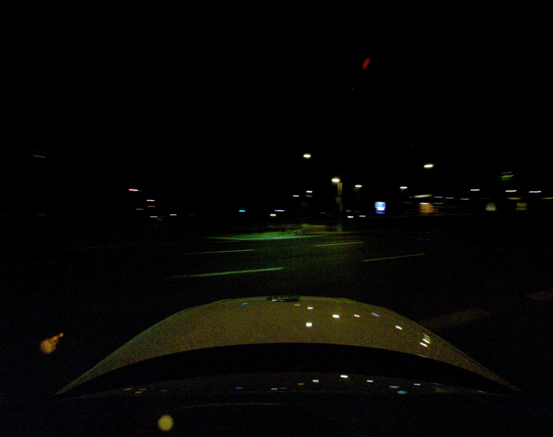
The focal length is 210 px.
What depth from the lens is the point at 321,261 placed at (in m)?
6.69

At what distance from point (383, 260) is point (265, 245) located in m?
5.13

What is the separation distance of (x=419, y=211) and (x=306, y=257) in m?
32.5

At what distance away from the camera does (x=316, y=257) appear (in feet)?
24.6

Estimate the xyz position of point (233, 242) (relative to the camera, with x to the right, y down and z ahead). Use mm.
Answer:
(-2519, 1326, 10997)

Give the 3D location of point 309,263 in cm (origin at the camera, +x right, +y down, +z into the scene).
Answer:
(91, 145, 652)

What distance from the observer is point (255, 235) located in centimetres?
1271

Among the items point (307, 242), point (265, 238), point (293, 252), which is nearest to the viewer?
point (293, 252)

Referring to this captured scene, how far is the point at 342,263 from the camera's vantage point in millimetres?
6537

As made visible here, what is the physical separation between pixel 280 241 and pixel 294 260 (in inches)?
171

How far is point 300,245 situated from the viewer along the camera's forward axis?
974 centimetres

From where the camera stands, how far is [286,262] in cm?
677

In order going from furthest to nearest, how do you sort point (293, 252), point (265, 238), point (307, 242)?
point (265, 238) → point (307, 242) → point (293, 252)

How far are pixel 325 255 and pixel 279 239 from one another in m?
4.69

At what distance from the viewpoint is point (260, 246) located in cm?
971

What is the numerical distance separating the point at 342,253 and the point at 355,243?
8.18ft

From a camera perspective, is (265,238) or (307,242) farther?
(265,238)

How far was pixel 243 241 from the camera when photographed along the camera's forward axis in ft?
37.1

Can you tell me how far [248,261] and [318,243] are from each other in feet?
15.7

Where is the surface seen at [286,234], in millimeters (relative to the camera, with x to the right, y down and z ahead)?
(390, 1101, 13259)

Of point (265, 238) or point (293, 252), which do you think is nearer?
point (293, 252)

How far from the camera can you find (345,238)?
1229 centimetres
